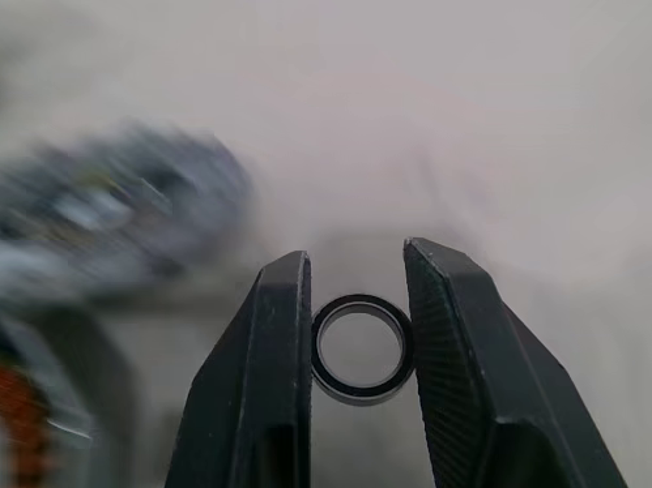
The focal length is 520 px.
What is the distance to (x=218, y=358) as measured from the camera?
0.227 ft

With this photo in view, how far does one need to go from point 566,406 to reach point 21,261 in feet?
0.414

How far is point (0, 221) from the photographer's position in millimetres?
144

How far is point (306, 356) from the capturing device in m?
0.071

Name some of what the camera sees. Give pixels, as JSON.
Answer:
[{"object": "small black ring", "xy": [361, 346]}]

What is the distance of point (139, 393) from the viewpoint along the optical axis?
127 mm

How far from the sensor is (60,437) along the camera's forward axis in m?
0.104

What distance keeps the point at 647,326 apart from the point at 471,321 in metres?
0.087

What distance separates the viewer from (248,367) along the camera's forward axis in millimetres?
67

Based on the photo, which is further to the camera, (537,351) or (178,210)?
(178,210)

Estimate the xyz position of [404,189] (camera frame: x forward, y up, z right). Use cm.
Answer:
(16.4, 1.7, 2.5)

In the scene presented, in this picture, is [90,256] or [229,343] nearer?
[229,343]

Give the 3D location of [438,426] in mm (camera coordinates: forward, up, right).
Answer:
(77, -27, 16)

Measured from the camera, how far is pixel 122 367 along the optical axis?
132 millimetres

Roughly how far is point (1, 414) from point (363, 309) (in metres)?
0.079

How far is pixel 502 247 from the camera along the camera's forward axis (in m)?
0.148

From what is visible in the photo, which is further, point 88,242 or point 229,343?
point 88,242
